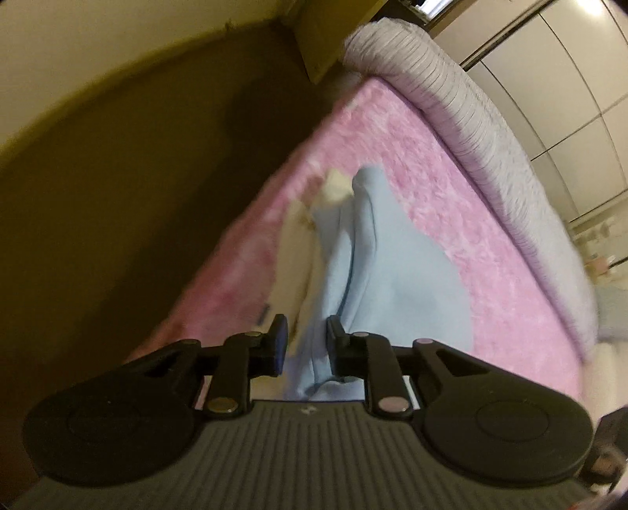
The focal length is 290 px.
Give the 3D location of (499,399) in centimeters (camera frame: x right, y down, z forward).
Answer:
(4.6, 3.6, 5.3)

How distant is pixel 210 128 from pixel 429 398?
3.920 ft

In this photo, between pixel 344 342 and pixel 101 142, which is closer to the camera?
pixel 344 342

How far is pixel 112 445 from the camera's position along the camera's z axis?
3.9 cm

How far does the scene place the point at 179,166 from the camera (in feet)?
3.099

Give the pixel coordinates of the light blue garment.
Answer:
(377, 255)

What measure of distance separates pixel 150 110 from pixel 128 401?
123.8cm

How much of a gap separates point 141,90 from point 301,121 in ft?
2.502

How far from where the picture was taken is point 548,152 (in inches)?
59.50

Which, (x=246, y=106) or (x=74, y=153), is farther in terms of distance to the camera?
(x=246, y=106)

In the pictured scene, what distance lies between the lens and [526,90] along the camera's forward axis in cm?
134.0

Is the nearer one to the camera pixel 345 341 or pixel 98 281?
pixel 345 341

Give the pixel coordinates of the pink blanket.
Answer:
[463, 204]

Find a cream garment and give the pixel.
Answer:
(298, 235)

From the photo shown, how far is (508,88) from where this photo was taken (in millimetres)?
1410

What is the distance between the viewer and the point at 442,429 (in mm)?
48

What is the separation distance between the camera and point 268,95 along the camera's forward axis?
124.7 cm

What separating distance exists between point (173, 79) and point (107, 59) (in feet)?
1.134

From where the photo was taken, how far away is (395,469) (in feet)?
0.133

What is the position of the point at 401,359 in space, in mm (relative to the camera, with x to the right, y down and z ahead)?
(31, 37, 92)
